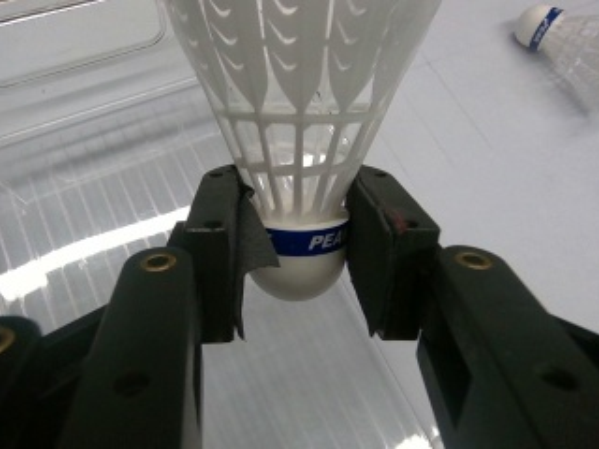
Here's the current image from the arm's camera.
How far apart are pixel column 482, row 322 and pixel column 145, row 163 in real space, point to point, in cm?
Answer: 19.3
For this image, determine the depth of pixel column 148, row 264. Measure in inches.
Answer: 3.0
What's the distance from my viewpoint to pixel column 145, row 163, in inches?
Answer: 8.4
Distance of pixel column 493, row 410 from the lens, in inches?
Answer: 2.2
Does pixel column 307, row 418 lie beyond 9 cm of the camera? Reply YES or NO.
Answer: YES
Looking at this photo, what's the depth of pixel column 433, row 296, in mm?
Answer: 81
